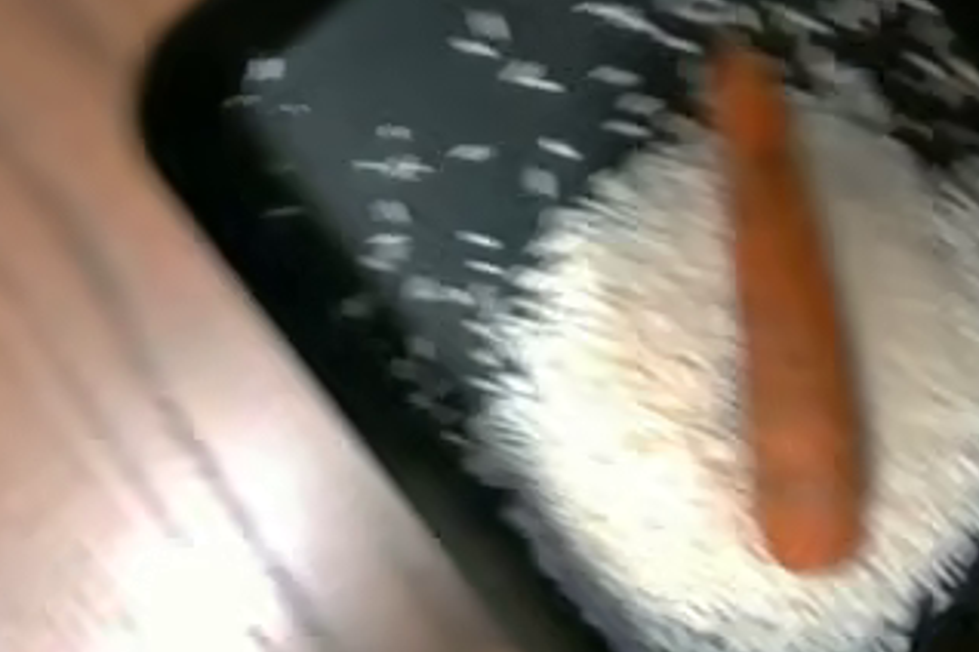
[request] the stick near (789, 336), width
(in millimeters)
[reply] 23 mm.
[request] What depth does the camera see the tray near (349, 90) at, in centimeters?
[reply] 26 cm.
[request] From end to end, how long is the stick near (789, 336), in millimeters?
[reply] 124 mm.
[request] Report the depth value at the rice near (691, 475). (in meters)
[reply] 0.26 m.
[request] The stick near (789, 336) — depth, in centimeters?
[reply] 23 cm.
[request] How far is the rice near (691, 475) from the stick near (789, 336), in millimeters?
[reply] 47 mm.
